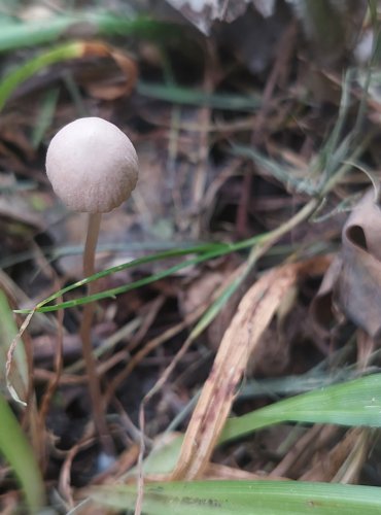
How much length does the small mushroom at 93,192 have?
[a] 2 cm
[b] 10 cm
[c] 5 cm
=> c
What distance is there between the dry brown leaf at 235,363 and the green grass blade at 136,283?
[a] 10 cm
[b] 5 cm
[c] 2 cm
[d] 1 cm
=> c
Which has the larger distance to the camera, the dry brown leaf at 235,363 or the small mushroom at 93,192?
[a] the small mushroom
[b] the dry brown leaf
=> b
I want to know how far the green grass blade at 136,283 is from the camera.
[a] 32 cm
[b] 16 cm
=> b
